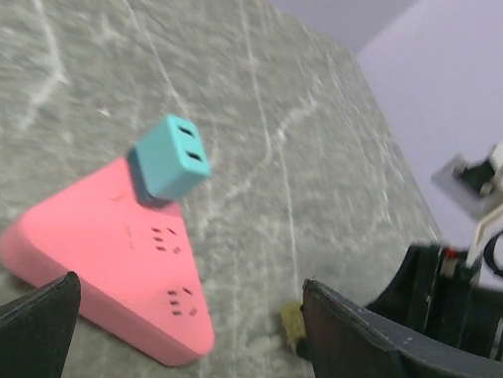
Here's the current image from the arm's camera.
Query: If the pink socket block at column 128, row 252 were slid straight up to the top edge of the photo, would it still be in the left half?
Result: Yes
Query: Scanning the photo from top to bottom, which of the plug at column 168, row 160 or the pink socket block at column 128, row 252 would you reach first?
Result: The plug
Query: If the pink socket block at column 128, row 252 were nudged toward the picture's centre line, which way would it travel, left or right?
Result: Right
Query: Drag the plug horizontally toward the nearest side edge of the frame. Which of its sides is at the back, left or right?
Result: Right
